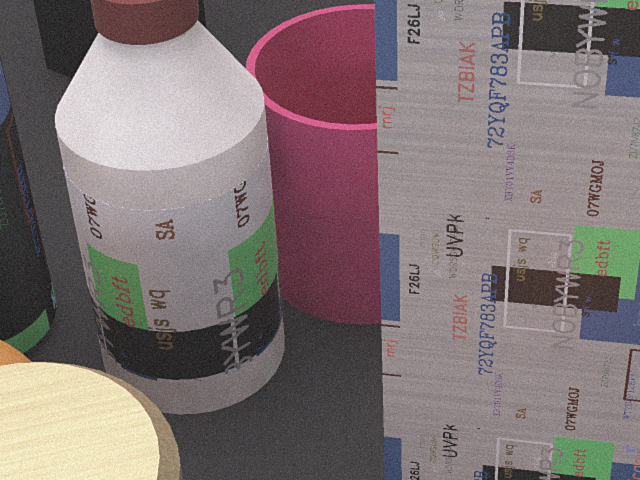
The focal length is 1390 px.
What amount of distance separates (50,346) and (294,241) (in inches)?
3.70

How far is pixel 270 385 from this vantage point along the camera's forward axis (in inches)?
18.41

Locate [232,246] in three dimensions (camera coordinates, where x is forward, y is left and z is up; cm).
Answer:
(42.2, 2.7, -0.2)

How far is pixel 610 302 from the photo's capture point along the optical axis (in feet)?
1.015

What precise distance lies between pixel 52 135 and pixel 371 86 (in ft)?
0.496

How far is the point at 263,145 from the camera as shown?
16.51 inches

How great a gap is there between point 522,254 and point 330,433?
162mm

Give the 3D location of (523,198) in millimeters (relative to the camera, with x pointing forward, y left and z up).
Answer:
(295, -43, 9)

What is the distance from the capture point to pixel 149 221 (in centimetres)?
40.6

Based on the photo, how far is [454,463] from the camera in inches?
13.92

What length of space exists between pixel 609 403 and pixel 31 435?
0.440 ft

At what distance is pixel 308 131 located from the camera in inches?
17.32

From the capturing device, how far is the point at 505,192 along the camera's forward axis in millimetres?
295

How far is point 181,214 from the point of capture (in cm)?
40.6

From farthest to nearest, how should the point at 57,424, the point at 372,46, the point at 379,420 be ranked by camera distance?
the point at 372,46
the point at 379,420
the point at 57,424

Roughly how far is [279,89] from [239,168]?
9.3 centimetres

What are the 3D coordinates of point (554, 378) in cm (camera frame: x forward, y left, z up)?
(32.8, -5.5, -3.3)

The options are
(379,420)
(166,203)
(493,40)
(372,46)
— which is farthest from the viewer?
(372,46)

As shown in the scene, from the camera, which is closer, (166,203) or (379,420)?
(166,203)

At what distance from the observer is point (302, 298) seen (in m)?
0.491

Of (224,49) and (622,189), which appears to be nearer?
(622,189)

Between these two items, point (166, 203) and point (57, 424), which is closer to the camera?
point (57, 424)
